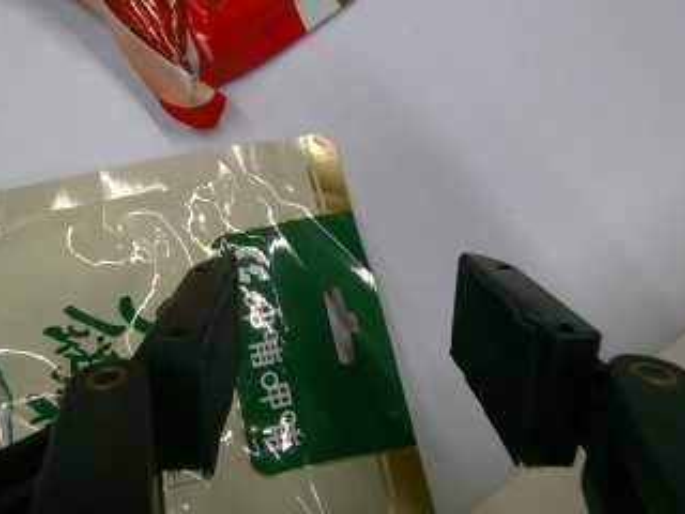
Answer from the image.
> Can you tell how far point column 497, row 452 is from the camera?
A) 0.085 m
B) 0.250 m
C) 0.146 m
C
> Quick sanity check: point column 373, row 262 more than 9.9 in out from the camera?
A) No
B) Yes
A
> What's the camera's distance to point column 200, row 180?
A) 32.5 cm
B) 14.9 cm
B
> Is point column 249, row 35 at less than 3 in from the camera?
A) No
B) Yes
A
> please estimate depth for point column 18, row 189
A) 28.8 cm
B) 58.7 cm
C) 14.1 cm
C
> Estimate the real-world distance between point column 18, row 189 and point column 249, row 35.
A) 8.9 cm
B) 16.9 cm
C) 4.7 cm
A
